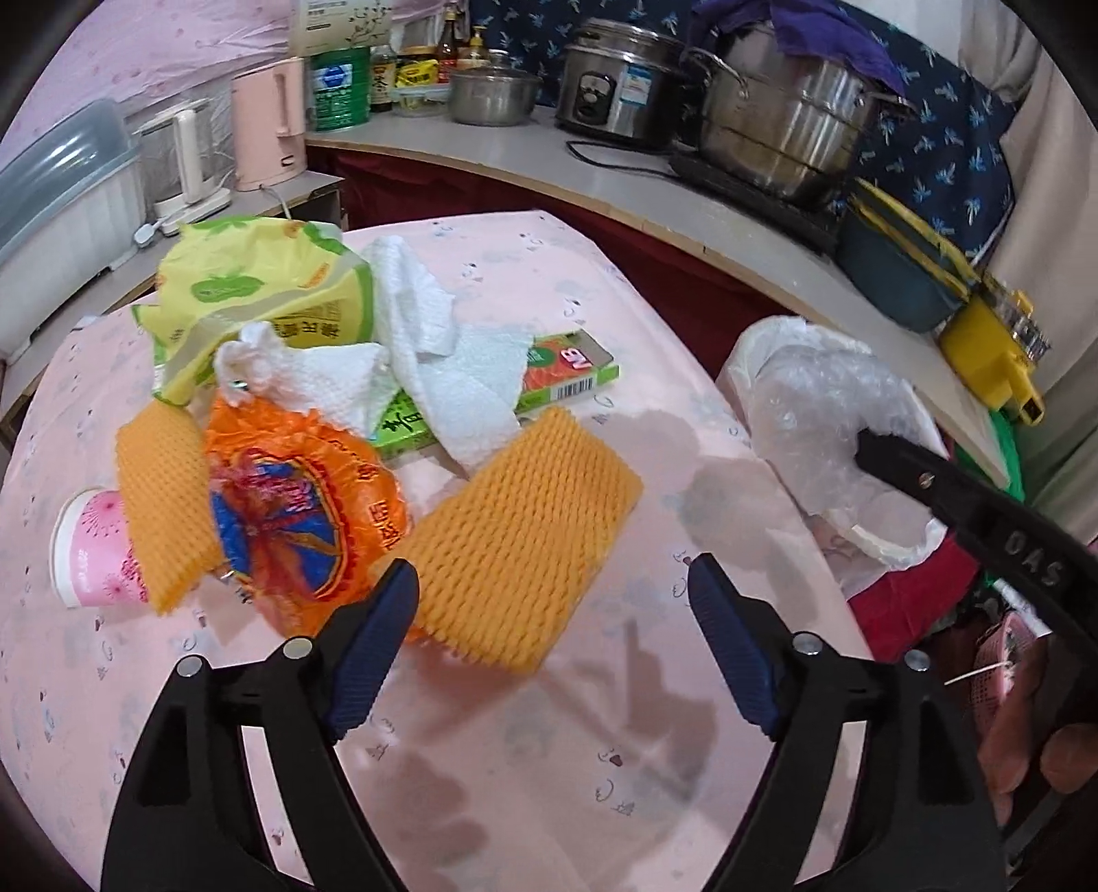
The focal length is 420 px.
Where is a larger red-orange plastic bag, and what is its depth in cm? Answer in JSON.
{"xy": [307, 503], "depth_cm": 15.1}
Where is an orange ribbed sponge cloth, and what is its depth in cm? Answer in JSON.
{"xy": [505, 558], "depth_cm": 15.8}
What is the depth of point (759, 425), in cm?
14.1
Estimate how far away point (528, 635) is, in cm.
14.3
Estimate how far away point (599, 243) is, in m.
0.475
